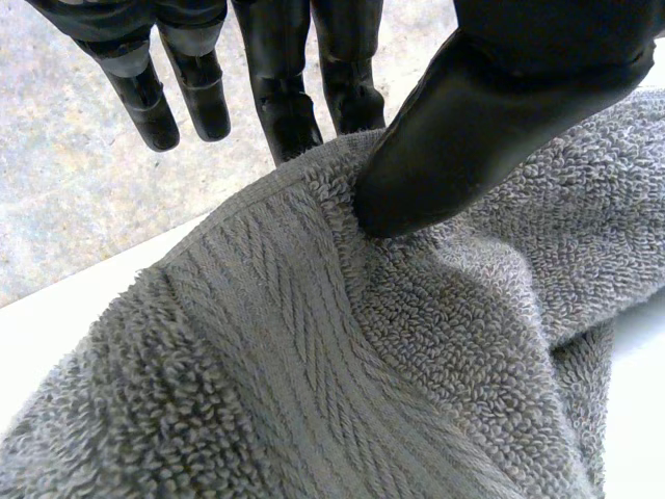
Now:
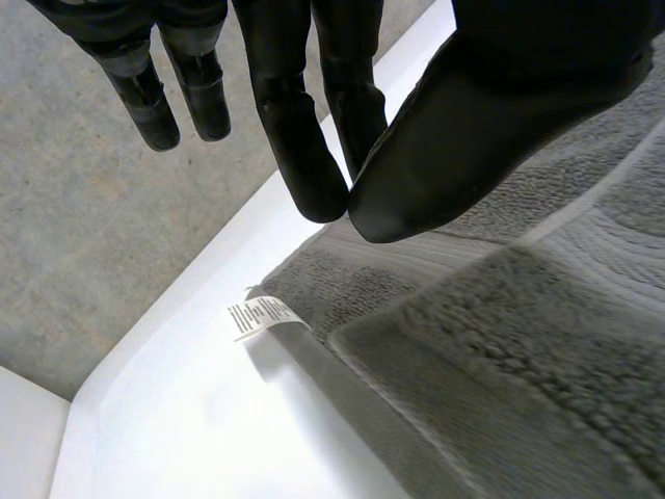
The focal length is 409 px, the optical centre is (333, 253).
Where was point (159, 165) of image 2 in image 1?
[126, 157]
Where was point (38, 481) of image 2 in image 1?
out of view
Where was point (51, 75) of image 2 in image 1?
[58, 44]
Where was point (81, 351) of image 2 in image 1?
out of view
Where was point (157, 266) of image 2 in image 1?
[86, 245]
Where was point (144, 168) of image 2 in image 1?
[111, 155]
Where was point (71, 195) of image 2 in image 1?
[30, 153]
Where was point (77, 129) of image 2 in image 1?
[62, 98]
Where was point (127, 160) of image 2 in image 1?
[98, 142]
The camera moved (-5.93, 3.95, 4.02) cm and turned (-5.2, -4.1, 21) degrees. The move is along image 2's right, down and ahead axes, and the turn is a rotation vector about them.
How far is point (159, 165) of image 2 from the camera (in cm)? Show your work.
Match in image 1: (126, 157)
Lens distortion: small
Without the rotation = (126, 157) rotated by (5.2, 4.1, -21) degrees = (131, 197)
Shift in y = 197 − 165 = 32 px
Pixels from centre = 197 − 253 = -56 px
Depth = (focal length × move down − pixels from centre × move ahead) / shift = (409 × 3.95 − (-56) × 4.02) / 32 = (1615.55 − (-225.12)) / 32 = 1840.67 / 32 = 57.5 cm
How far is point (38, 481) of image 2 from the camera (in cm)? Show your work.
Match in image 1: out of view, so can't triangulate
Estimated depth ≈ 38.4 cm
